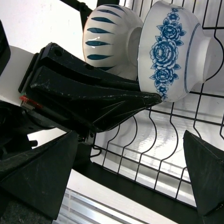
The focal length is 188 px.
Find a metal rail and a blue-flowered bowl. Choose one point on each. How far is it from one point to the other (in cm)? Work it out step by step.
Metal rail: pixel (90, 209), depth ≈ 39.3 cm
Blue-flowered bowl: pixel (170, 47), depth ≈ 17.8 cm
Offset in the image plane ≈ 29.6 cm
Depth offset = 39.3 − 17.8 = 21.5 cm
Distance = √(offset in the image plane² + depth offset²) = √(29.6² + 21.5²) = 36.6 cm
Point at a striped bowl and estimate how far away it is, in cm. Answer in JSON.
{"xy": [109, 38], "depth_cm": 23.2}
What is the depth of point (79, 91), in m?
0.17
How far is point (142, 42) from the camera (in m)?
0.18
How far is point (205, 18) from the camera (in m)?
0.26
